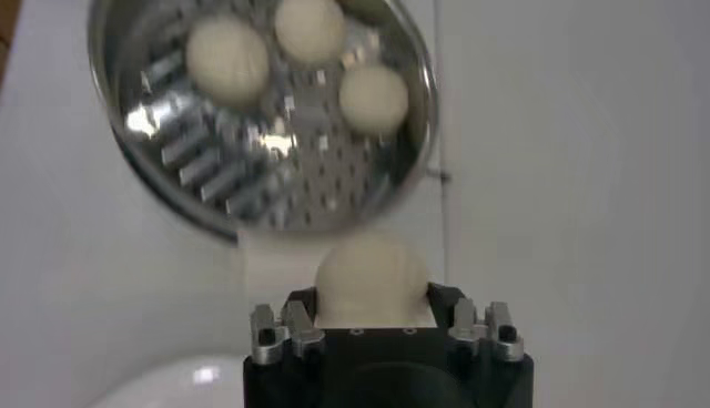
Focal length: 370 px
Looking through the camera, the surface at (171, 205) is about 0.301 m away.
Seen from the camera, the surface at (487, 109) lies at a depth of 0.579 m.
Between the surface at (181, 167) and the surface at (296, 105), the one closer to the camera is the surface at (181, 167).
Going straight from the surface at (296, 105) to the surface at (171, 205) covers 0.161 m.
